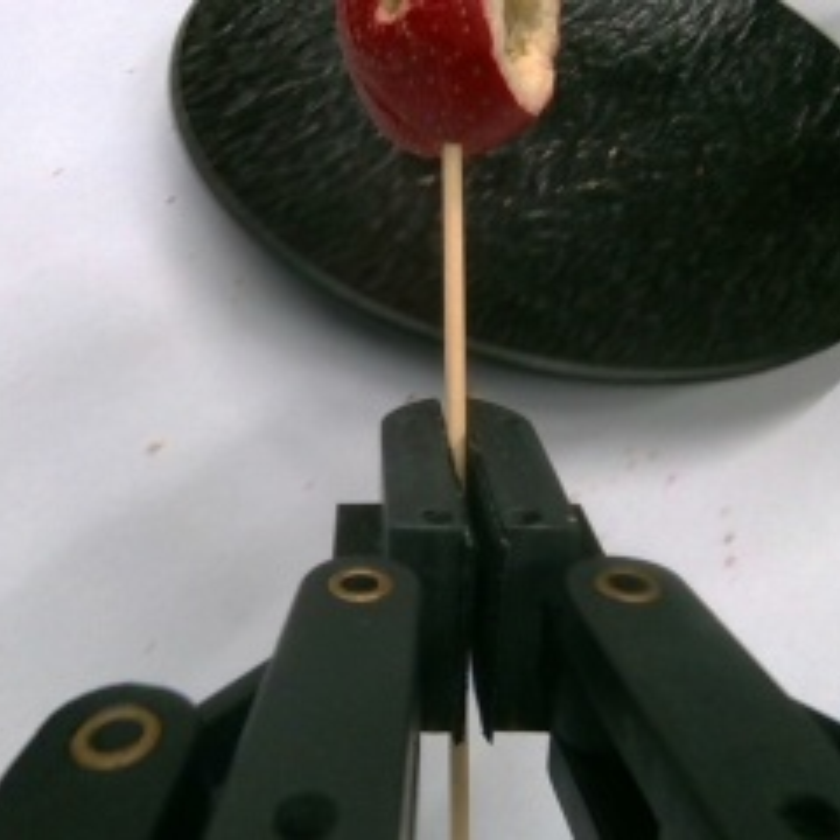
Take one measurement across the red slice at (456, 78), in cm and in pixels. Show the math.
Real span ≈ 2.4 cm
Edge pixels: (355, 78), (554, 78)
Apparent span = 554 − 355 = 199 px
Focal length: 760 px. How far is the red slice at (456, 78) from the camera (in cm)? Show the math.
Distance = focal length × real span / apparent span = 760 × 2.4 / 199 = 9.2 cm
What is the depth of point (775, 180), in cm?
21.5
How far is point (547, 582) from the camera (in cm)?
7.6
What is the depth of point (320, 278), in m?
0.162
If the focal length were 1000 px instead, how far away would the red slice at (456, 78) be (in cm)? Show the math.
Distance = focal length × real span / apparent span = 1000 × 2.4 / 199 = 12.1 cm
